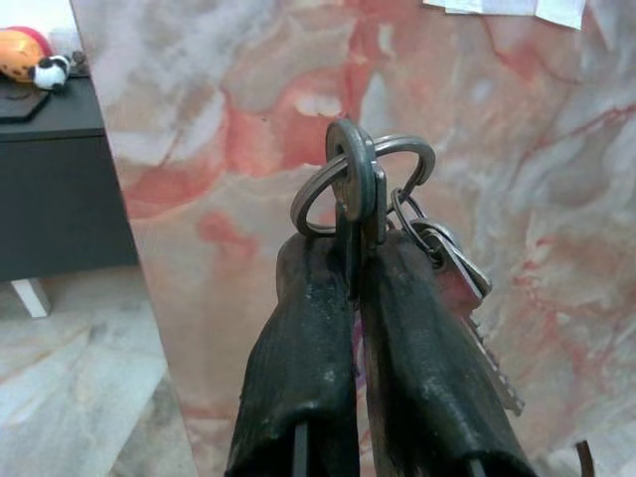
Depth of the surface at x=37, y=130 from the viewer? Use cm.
74.3 centimetres
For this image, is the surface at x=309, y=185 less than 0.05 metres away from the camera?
no
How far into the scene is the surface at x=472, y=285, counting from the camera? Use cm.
9.7 centimetres
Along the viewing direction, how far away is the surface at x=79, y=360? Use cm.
96.0 centimetres
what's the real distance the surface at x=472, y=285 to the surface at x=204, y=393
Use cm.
26.7 centimetres
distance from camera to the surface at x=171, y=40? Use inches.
6.9 inches
